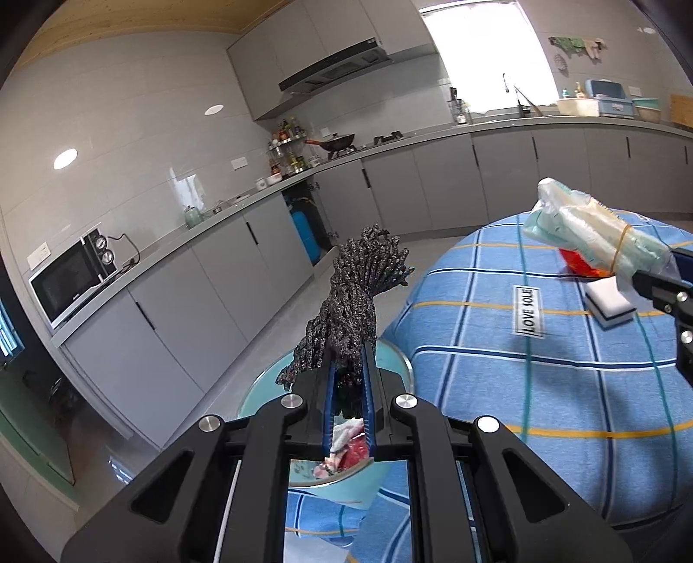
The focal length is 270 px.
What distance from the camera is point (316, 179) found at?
2.046 m

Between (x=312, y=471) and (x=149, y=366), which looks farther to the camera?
(x=149, y=366)

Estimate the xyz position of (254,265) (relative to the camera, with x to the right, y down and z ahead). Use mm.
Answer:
(-543, -114, 1497)

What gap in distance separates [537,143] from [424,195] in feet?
3.050

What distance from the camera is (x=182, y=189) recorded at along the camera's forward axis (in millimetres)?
1601

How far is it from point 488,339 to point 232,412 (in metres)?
1.231

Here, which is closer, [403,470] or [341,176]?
[403,470]

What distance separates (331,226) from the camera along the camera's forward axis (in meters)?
2.245

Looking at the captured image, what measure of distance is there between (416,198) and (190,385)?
184.9cm

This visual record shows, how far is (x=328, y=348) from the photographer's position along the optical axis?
0.381ft

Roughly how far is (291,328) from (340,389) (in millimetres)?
1527

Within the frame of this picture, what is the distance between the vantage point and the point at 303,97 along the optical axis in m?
2.054

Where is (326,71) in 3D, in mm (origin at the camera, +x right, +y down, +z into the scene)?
(-169, -1740, 1669)

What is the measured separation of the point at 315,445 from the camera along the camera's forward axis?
0.216 ft

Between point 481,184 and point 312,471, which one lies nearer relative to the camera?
point 312,471

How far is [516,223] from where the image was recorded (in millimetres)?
431

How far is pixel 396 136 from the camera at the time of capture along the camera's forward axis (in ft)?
6.022

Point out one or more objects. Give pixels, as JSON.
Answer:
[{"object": "white box", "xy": [611, 301]}]
